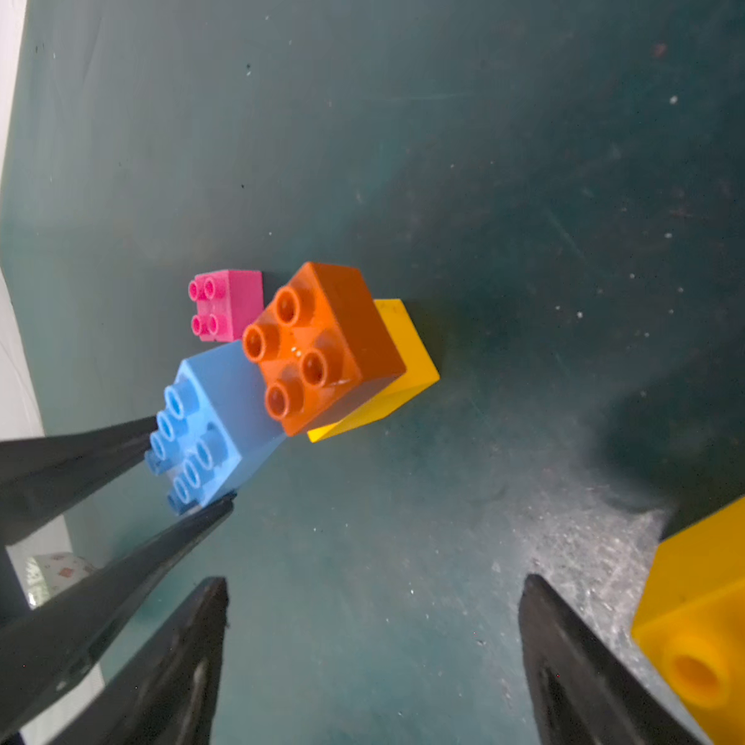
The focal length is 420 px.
[request] Suppose the left side of the image were blacked out. Would the pink brick at (229, 293) be hidden?
[reply] Yes
[request] Were both items moved onto the same ray from the camera without changing their distances, which would be the occluded one, the orange brick at (320, 345) or the pink brick at (229, 293)?
[reply] The pink brick
[request] Suppose someone stood far beyond both objects, looking straight back toward the camera. Which would be farther from them, the orange brick at (320, 345) or the pink brick at (229, 293)?
[reply] The orange brick
[request] Would rotating the camera to the right push the pink brick at (229, 293) further from the centre of view?
[reply] Yes
